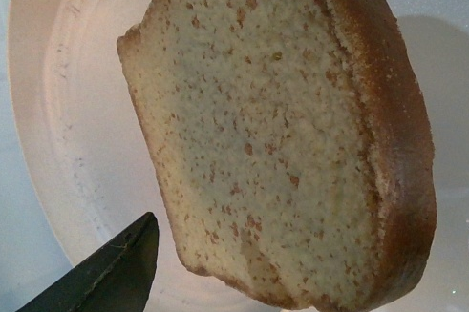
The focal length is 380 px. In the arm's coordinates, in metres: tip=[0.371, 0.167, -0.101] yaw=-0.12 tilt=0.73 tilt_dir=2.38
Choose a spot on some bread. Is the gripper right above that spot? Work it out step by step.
Bread: at (284, 119)
Going straight down, the gripper lands at: (312, 228)
Offset right in the image: about -0.003 m
Offset up in the image: about 0.030 m
Image right, in the arm's axes = (cos(yaw), sin(yaw)) = (cos(-0.12), sin(-0.12)) = (0.993, -0.120)
Image up, in the arm's axes = (-sin(yaw), cos(yaw)) = (0.120, 0.993)
Move = offset right * image right + offset up * image up = -0.003 * (0.993, -0.120) + 0.030 * (0.120, 0.993) = (0.001, 0.030) m
Target = tip + move = (0.371, 0.167) + (0.001, 0.030) = (0.372, 0.197) m
Distance to move = sqrt(0.001^2 + 0.030^2) = 0.030 m
Lined up (within 0.02 m)? 0.030 >= 0.02, so no
